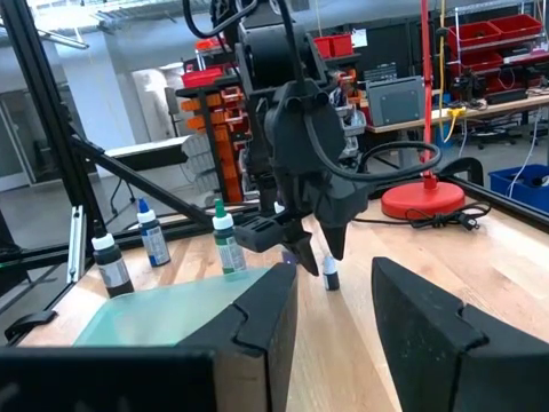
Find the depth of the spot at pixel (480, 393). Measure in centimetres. Approximately 5.2 cm.
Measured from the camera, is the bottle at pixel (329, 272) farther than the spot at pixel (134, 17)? No.
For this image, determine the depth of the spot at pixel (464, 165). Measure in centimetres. Looks like 73.7 cm.
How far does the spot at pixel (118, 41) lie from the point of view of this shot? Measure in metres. About 4.685 m from the camera.
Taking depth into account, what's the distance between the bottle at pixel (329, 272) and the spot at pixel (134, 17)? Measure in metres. They're about 5.112 m apart.
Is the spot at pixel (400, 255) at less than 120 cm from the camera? Yes.
